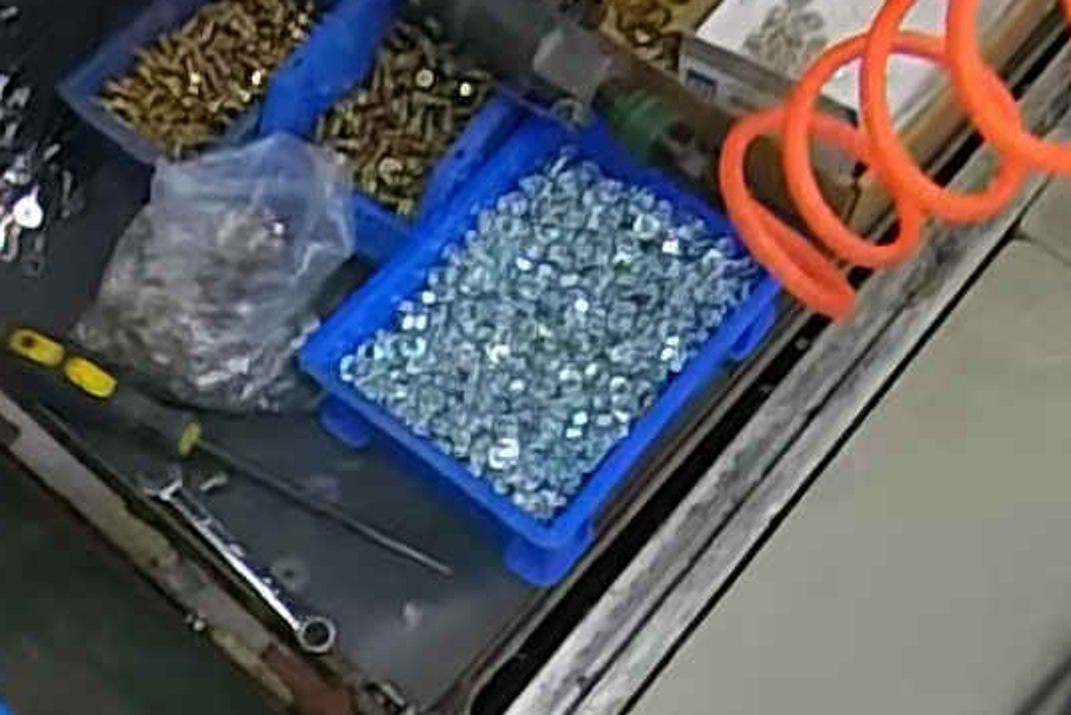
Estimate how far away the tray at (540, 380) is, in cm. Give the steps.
Edges: (676, 181), (429, 475)
Physical span ≈ 18.2 cm
Span in the image = √((676 − 429)² + (475 − 181)²) = 384 px
Focal length ≈ 1290 px
Distance = focal length × physical span / span in the image = 1290 × 18.2 / 384 = 61.1 cm
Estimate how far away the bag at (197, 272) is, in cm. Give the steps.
Edges: (294, 137), (168, 392)
Physical span ≈ 13.6 cm
Span in the image = √((294 − 168)² + (392 − 137)²) = 284 px
Distance = focal length × physical span / span in the image = 1290 × 13.6 / 284 = 61.8 cm
